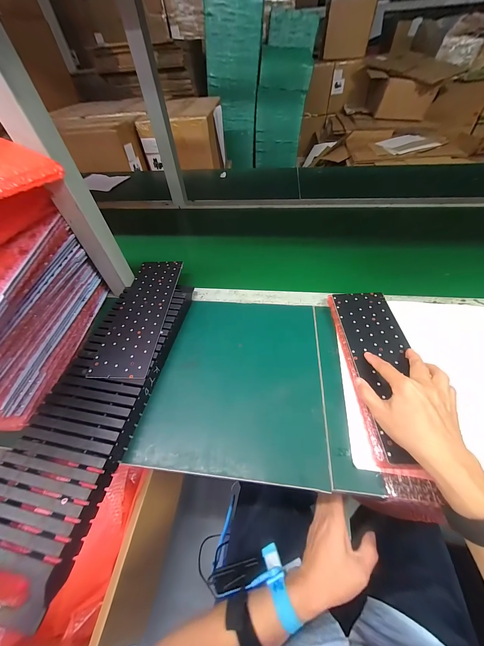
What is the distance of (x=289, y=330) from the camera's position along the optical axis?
42.3 cm

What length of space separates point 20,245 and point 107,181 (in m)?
0.801

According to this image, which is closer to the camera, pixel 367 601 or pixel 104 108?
pixel 367 601

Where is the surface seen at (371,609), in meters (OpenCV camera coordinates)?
(0.196, 0.434, 0.350)

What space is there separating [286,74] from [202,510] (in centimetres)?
274.0

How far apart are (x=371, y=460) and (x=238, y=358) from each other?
0.225 meters

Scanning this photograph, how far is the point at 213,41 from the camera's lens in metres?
1.641

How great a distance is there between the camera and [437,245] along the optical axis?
31.92 inches

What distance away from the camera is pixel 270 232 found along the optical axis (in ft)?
3.059

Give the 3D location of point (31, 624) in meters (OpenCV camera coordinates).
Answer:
(-0.195, 0.279, 0.213)

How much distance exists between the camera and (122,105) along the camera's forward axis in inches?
58.98

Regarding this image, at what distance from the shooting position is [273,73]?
5.717ft

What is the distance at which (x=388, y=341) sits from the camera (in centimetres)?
37.0

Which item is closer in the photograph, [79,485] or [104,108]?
[79,485]

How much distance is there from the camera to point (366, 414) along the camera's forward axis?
1.018 ft

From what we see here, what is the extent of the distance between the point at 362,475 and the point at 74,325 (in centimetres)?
50.5

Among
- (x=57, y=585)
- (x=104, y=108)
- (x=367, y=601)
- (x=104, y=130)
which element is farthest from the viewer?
(x=104, y=108)

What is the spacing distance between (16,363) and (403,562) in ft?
2.255

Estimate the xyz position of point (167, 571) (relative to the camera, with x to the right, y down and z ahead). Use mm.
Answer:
(-223, 745, 694)

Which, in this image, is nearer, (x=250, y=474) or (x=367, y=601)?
(x=250, y=474)

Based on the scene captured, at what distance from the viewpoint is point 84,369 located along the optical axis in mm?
357

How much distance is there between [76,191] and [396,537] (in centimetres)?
78.1

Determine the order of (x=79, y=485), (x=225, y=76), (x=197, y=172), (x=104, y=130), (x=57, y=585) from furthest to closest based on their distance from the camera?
(x=225, y=76)
(x=197, y=172)
(x=104, y=130)
(x=79, y=485)
(x=57, y=585)
